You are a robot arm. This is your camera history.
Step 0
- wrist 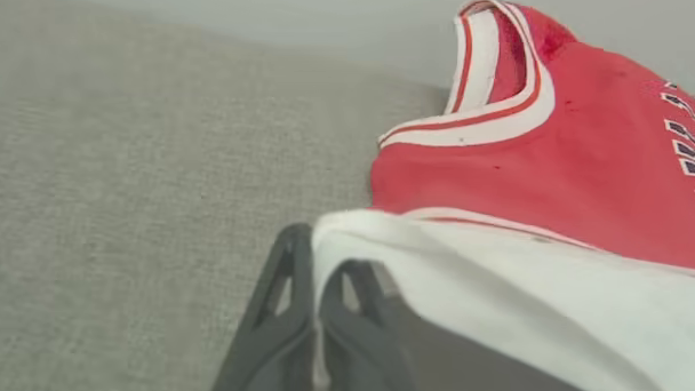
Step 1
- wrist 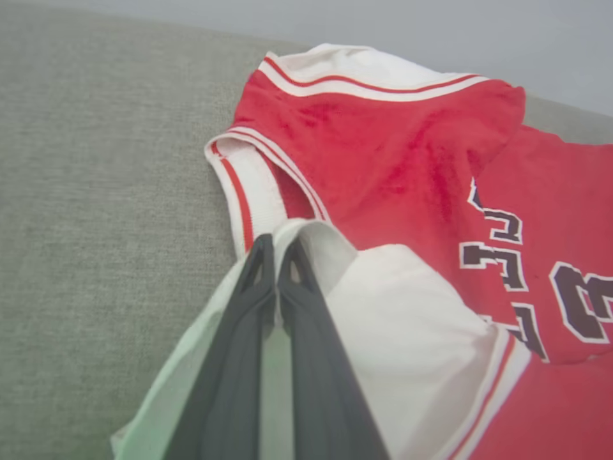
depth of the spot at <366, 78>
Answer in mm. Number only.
206
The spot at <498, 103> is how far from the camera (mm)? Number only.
211
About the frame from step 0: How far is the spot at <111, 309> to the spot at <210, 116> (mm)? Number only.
117
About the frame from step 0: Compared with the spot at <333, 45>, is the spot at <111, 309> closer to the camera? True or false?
true
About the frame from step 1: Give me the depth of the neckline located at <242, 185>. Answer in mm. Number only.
149
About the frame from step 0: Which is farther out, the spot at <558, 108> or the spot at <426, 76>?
spot at <426, 76>
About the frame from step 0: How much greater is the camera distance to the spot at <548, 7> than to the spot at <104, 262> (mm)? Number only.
273
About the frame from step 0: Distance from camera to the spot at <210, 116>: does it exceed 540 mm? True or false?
false
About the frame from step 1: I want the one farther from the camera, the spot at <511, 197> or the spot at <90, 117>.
spot at <511, 197>
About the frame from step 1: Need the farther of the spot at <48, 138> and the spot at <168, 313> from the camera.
spot at <48, 138>
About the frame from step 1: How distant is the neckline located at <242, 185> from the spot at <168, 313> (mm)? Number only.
65
